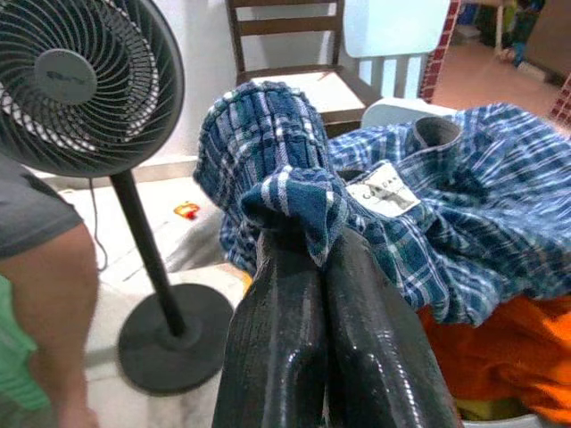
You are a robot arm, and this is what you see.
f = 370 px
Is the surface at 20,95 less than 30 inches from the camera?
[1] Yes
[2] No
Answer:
1
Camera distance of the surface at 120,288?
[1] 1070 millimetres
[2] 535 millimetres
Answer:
1
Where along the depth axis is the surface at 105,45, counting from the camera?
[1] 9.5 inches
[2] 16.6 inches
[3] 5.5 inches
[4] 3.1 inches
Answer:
2
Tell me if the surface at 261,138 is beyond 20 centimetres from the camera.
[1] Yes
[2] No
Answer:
2
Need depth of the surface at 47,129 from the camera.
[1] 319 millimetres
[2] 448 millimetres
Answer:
2
